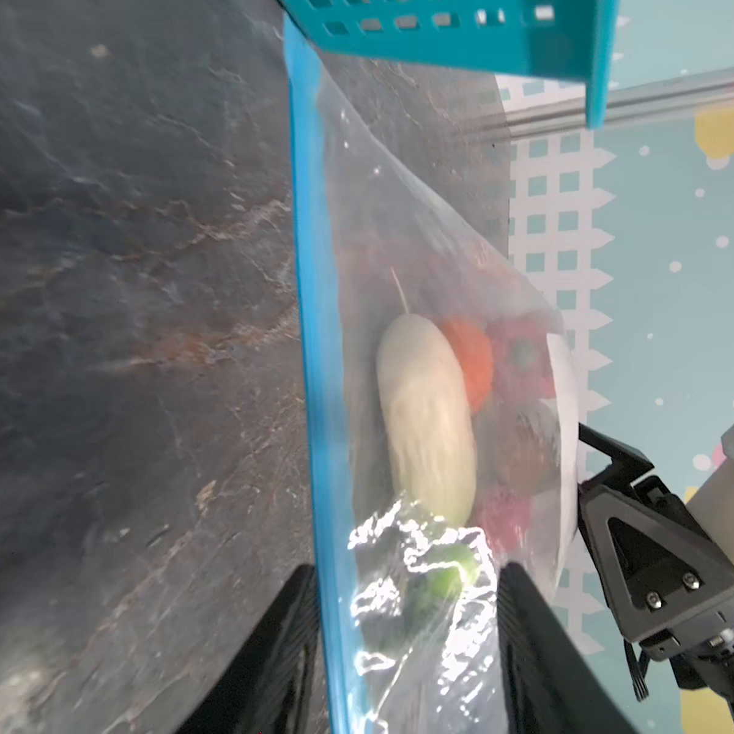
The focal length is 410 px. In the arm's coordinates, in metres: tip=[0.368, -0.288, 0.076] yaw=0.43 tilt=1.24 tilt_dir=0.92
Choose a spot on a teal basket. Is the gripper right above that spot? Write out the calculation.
Teal basket: at (503, 29)
Where the gripper would land: (195, 546)
Gap right in the image ≈ 0.043 m
Gap up in the image ≈ 0.145 m
Image right, in the arm's axes = (cos(yaw), sin(yaw)) = (cos(0.43), sin(0.43)) = (0.909, 0.417)
Image up, in the arm's axes = (-sin(yaw), cos(yaw)) = (-0.417, 0.909)
Move = gap right × image right + gap up × image up = 0.043 × (0.909, 0.417) + 0.145 × (-0.417, 0.909) = (-0.021, 0.150) m
Goal = tip + move = (0.368, -0.288) + (-0.021, 0.150) = (0.347, -0.138) m
Distance to move = √((-0.021)² + 0.150²) = 0.151 m
Lined up (within 0.02 m)? 0.151 ≥ 0.02, so no
